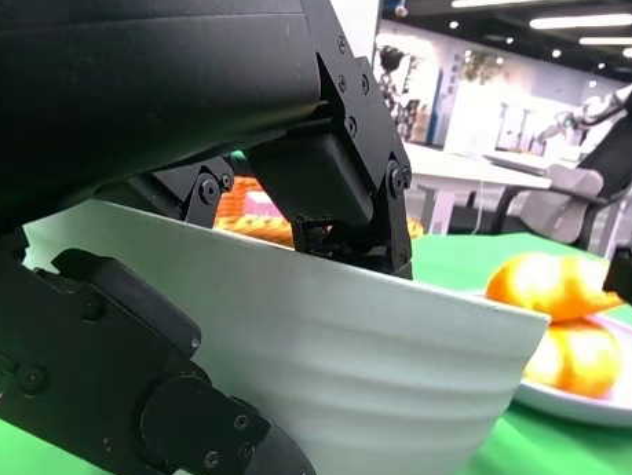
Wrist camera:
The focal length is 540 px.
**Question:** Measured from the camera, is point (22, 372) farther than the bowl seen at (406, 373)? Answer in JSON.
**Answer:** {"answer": false}

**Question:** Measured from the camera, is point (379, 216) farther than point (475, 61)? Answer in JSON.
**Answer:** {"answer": false}

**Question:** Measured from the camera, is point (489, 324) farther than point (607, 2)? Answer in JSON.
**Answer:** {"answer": false}

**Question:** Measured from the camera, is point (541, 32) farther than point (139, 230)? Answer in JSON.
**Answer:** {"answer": true}

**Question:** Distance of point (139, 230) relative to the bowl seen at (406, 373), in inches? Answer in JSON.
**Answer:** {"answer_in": 2.3}

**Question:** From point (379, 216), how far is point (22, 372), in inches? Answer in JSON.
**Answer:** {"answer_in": 3.2}

